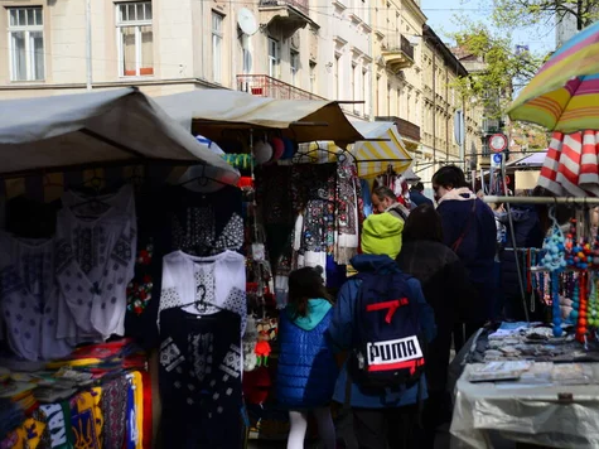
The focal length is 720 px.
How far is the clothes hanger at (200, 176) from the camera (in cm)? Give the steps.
Edge pixels: (178, 183), (222, 183)
Actual size ≈ 32.3 cm
Size in the image = 222 - 178 = 44 px
Depth = focal length * actual size / size in the image = 720 * 32.3 / 44 = 528.5 cm
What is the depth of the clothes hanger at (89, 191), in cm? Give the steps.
Edge pixels: (69, 188), (106, 188)
Actual size ≈ 25.8 cm
Size in the image = 106 - 69 = 37 px
Depth = focal length * actual size / size in the image = 720 * 25.8 / 37 = 502.1 cm
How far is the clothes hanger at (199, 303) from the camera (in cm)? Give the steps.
Edge pixels: (198, 285), (218, 312)
Actual size ≈ 23.4 cm
Size in the image = sqrt((218 - 198)^2 + (312 - 285)^2) = 34 px
Depth = focal length * actual size / size in the image = 720 * 23.4 / 34 = 495.5 cm
